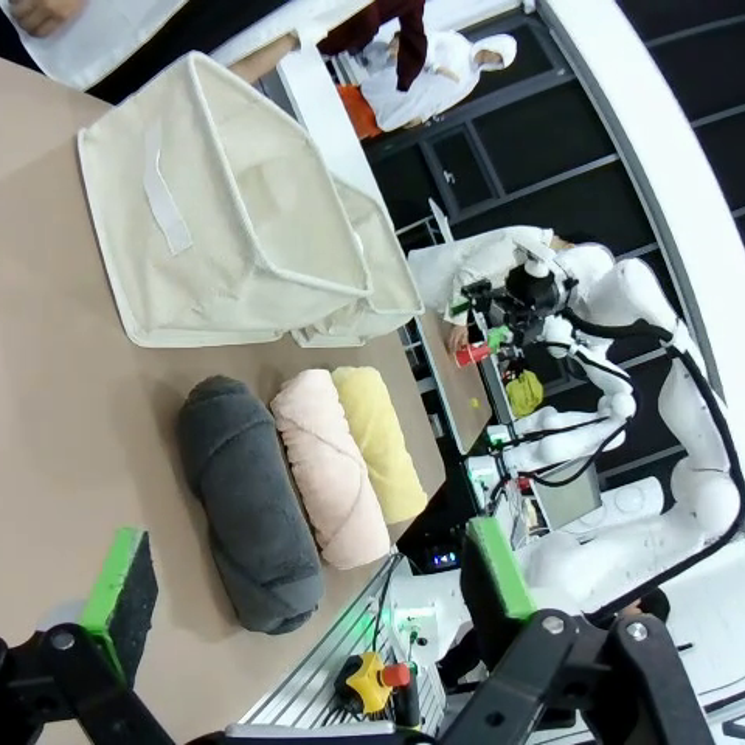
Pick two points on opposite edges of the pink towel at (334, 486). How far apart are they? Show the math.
Real span ≈ 20.9 cm
Edges: (295, 377), (363, 564)
Apparent span = sqrt((363 - 295)^2 + (564 - 377)^2) = 199 px
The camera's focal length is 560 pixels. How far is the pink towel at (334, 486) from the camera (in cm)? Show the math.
Distance from the camera = focal length * real span / apparent span = 560 * 20.9 / 199 = 58.8 cm
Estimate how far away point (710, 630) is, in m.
2.71
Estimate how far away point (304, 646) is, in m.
0.51
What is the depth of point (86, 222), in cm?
43.9
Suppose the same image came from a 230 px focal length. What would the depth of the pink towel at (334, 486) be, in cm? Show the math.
Distance from the camera = focal length * real span / apparent span = 230 * 20.9 / 199 = 24.2 cm
